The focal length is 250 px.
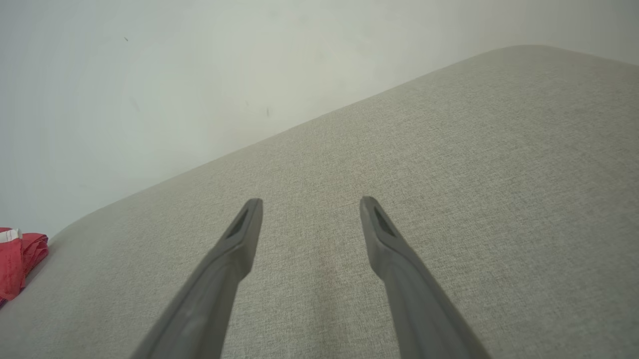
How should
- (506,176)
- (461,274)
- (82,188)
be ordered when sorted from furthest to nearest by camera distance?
(82,188)
(506,176)
(461,274)

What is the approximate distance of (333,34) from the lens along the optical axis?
502 mm

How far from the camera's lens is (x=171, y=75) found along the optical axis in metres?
0.54

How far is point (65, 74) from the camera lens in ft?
1.71

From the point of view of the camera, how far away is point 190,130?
61.1 centimetres

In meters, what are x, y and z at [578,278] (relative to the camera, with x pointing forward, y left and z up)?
(0.125, -0.140, -0.044)

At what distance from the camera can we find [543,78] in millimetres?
265

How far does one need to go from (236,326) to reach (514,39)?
2.424 feet

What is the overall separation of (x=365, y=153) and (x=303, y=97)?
37.1cm

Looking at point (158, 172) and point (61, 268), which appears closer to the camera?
point (61, 268)

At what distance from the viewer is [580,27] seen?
49.4cm

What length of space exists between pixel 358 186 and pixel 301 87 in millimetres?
418

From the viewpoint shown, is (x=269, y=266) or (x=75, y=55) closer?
(x=269, y=266)

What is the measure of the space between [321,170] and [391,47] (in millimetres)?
412

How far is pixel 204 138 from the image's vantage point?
2.051 ft

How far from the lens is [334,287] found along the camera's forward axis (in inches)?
6.75

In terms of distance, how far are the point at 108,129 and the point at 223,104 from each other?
0.32m

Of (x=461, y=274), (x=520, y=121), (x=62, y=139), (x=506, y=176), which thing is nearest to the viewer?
(x=461, y=274)

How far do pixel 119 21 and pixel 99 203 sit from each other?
53.7 cm

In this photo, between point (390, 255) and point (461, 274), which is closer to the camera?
point (390, 255)

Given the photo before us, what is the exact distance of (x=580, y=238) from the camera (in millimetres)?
137

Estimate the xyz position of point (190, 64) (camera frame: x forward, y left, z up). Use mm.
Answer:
(525, 286, 295)

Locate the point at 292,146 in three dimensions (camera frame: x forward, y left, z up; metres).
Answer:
(0.358, 0.041, 0.076)
